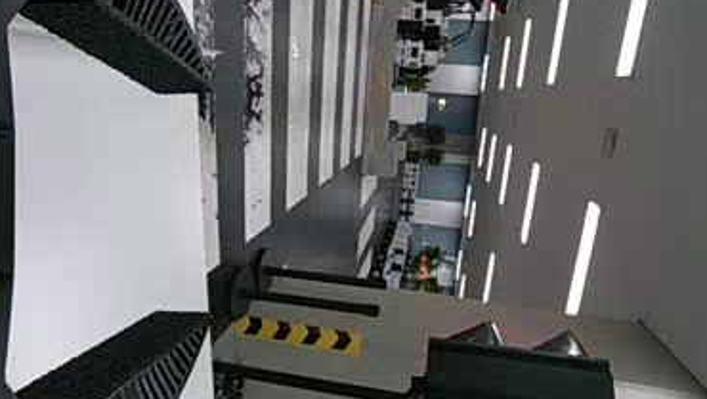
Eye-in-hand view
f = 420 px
(1) Taking depth into account, what's the distance between pixel column 656, row 323 and pixel column 564, row 346?
[a] 1.46 m
[b] 0.93 m
Solution: a
(2) Pixel column 522, row 69 is how far from the camera?
[a] 7.95 m
[b] 3.93 m
[c] 16.10 m
[d] 1.94 m
Solution: a
(3) Need the farther of pixel column 656, row 323 and pixel column 224, row 56 from the camera.
[a] pixel column 656, row 323
[b] pixel column 224, row 56
Solution: a
